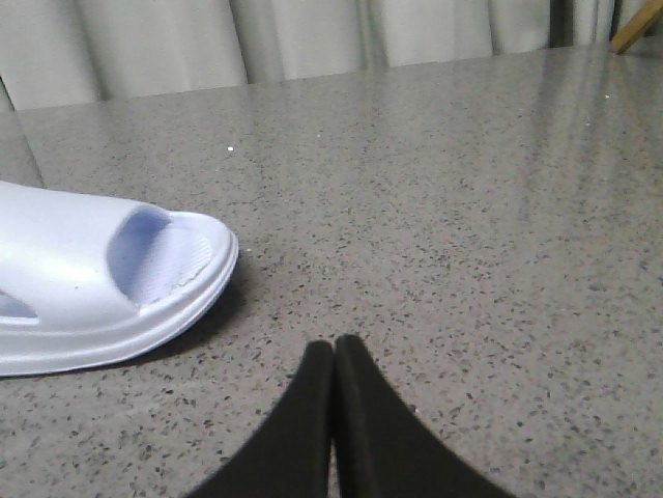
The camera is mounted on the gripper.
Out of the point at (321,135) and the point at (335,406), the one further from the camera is the point at (321,135).
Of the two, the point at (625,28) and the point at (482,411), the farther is the point at (625,28).
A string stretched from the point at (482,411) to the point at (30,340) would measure 7 in.
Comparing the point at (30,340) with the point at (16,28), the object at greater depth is the point at (16,28).
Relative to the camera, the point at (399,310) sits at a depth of 9 in.
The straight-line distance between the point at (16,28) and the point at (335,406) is 24 in.
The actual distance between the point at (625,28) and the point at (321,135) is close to 15 in.
